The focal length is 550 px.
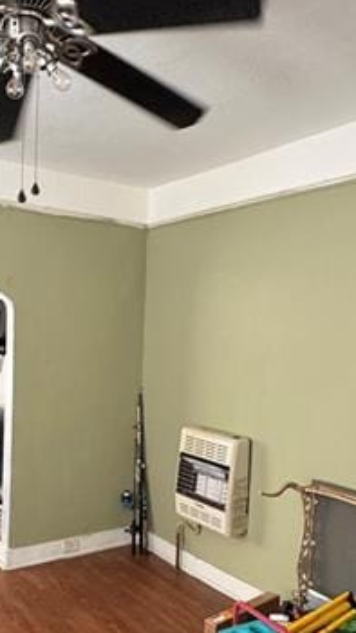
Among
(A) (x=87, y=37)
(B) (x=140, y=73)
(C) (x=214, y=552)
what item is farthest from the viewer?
(C) (x=214, y=552)

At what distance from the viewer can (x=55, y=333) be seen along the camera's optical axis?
379 centimetres

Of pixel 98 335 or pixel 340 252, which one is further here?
pixel 98 335

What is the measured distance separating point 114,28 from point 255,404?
2.32 meters

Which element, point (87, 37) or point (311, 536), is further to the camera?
point (311, 536)

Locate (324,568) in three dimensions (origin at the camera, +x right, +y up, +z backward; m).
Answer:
(0.75, -1.32, -2.85)

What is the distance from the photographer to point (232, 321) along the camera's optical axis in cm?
354

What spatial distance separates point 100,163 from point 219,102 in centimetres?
118

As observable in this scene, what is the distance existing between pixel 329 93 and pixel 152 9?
4.25ft

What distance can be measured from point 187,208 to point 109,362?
124 centimetres

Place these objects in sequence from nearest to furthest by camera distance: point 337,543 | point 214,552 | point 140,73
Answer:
point 140,73 → point 337,543 → point 214,552

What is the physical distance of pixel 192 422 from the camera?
12.3 ft

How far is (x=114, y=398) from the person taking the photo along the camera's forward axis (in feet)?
13.4

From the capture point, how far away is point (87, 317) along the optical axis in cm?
396

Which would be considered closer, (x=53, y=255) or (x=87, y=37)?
(x=87, y=37)

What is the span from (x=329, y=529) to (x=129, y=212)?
2.51 metres

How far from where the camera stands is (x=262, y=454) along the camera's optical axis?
3247mm

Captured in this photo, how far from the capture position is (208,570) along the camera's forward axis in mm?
3568

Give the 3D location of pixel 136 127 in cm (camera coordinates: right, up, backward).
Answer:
(-23, 96, -290)

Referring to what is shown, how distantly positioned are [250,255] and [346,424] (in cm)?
116

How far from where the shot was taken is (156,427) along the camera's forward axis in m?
4.08

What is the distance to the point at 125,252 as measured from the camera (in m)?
4.15

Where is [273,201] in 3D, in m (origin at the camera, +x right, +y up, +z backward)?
(0.53, 0.64, -3.31)
